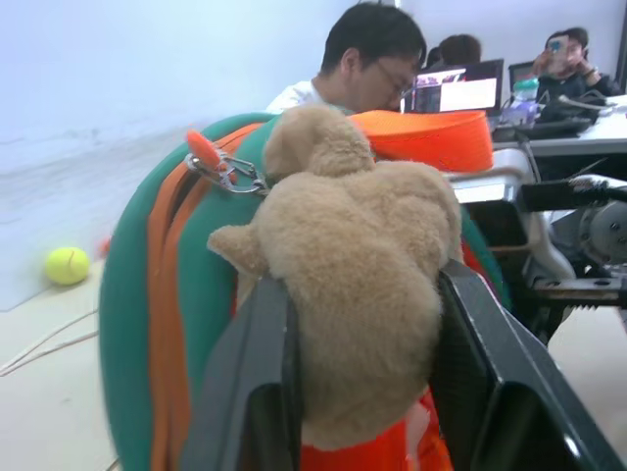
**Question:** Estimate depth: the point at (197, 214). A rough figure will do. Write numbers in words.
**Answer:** Twelve centimetres.

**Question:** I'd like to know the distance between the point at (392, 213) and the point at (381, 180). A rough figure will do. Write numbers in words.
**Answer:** One centimetre.

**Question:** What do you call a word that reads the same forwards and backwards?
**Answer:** A palindrome

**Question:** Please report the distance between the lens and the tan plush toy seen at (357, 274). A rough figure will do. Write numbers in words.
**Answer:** Seven centimetres.

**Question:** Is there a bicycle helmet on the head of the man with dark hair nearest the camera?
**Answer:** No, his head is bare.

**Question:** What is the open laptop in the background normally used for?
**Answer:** It is normally used for computing tasks such as writing, browsing or programming.

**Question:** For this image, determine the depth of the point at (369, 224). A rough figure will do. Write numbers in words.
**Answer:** Eight centimetres.

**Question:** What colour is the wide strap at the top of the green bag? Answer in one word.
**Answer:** Orange

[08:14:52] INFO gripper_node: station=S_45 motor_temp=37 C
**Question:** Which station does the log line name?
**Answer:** S_45

